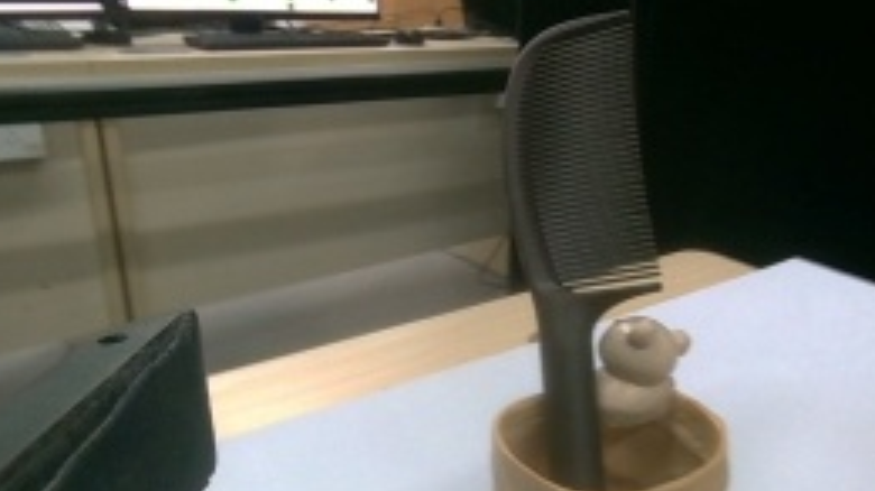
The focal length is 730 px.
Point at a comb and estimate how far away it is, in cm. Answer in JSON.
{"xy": [583, 237], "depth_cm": 25.3}
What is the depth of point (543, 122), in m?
0.26
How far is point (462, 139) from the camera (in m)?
1.69
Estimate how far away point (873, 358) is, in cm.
45.1
